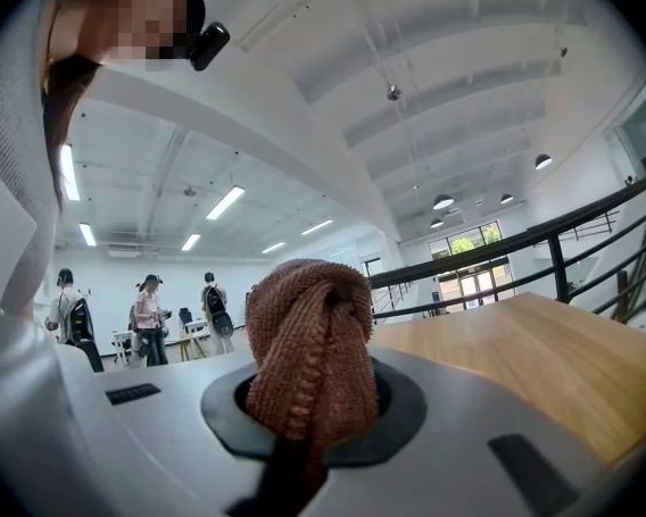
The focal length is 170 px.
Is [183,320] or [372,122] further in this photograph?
[183,320]

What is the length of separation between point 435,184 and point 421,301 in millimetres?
4822

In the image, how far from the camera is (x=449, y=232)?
6234 mm

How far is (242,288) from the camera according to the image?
6723 mm

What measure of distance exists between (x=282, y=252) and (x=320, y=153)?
202.48 inches

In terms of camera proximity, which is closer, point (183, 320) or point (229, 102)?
point (229, 102)

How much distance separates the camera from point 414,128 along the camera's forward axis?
2963 millimetres

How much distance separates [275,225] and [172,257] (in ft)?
13.528

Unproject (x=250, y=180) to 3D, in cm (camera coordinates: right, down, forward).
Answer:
(-170.6, -186.3, 366.6)

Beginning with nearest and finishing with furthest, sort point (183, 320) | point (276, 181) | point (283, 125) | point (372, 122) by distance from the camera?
point (283, 125)
point (372, 122)
point (276, 181)
point (183, 320)

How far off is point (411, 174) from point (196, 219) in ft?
21.871

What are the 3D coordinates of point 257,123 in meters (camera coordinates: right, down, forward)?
(-0.514, -1.081, 1.101)

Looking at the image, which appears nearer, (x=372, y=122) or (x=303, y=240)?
(x=372, y=122)

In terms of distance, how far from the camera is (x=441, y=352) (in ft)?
1.418

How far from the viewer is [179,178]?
9.232 feet

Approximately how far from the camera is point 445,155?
11.932 ft

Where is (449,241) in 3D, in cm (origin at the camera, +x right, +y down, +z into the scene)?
(532.8, -68.6, 633.6)

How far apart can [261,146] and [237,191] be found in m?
1.924

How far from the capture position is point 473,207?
17.668ft

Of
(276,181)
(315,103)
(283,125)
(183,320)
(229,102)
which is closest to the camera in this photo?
(229,102)

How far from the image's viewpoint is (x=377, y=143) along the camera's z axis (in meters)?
3.390

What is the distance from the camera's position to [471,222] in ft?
18.184

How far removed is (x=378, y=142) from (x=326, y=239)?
13.013 feet
